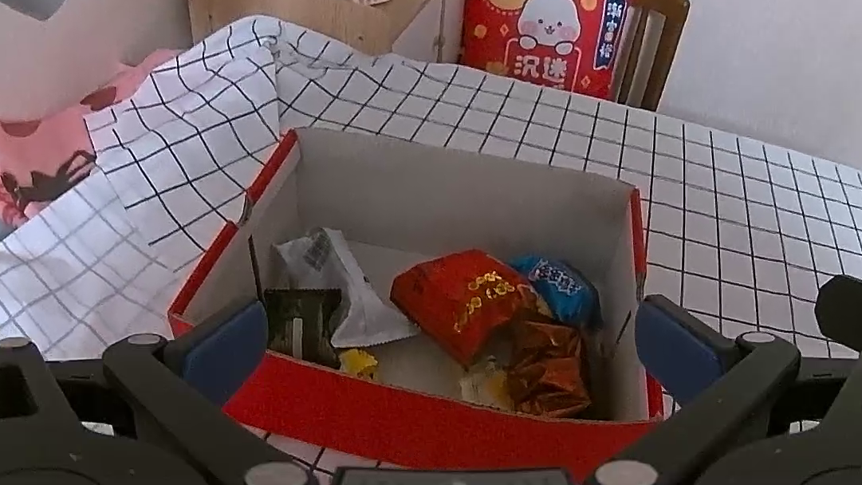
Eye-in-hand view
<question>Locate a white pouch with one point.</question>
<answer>331,274</answer>
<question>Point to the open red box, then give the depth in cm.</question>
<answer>442,417, 29.0 centimeters</answer>
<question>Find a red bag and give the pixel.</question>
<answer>462,293</answer>
